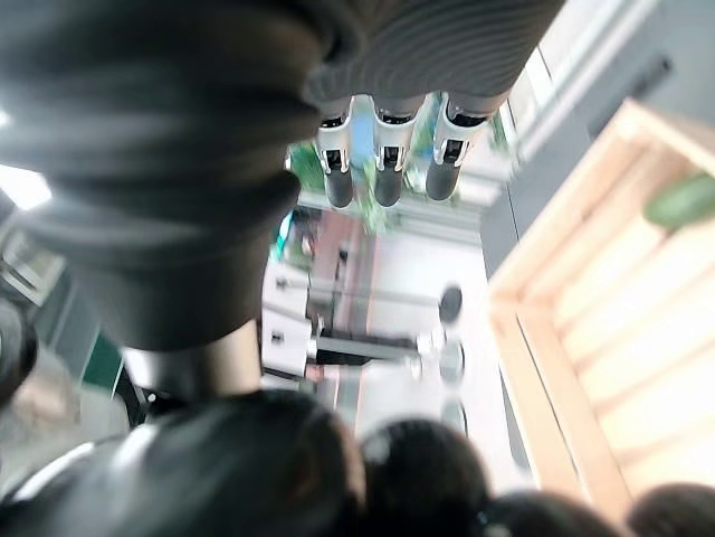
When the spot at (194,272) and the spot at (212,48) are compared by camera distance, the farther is the spot at (194,272).
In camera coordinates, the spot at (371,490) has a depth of 9 cm.
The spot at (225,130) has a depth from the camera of 5 cm.
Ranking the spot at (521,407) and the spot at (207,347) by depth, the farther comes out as the spot at (521,407).
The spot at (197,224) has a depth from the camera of 6 cm.
